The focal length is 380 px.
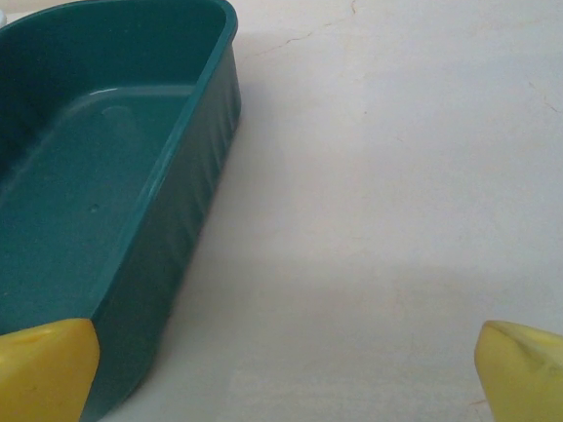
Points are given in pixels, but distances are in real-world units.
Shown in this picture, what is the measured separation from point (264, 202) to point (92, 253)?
93mm

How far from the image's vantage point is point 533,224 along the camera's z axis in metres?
0.175

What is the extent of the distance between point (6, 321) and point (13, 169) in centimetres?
10.8

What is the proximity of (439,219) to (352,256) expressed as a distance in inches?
1.82

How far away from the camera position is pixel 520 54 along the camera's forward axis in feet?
0.822

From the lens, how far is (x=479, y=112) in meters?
0.223

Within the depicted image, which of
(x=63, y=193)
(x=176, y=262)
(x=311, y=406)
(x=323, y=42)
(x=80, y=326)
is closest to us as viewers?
(x=80, y=326)

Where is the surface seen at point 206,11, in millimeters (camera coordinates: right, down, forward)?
(-45, -120, 226)

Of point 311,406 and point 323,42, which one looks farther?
point 323,42

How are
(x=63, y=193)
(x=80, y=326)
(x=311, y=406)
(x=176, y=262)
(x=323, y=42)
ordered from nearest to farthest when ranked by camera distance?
(x=80, y=326) < (x=311, y=406) < (x=176, y=262) < (x=63, y=193) < (x=323, y=42)

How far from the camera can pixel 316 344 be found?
15.7 centimetres

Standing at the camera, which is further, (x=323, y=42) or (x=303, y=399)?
(x=323, y=42)

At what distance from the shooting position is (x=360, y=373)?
14.8 cm

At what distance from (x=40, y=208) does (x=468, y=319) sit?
232 millimetres

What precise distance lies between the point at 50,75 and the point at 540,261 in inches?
12.30

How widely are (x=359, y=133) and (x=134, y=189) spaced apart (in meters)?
0.136

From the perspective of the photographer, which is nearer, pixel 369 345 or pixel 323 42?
pixel 369 345

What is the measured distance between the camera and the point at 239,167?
0.225 m

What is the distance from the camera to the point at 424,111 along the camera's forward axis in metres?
0.230

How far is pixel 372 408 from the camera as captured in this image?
5.51 inches

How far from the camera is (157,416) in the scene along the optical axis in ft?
0.488

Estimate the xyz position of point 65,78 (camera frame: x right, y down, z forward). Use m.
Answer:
(-0.154, -0.095, 0.270)

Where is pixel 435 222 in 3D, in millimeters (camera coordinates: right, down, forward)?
(74, 6, 183)
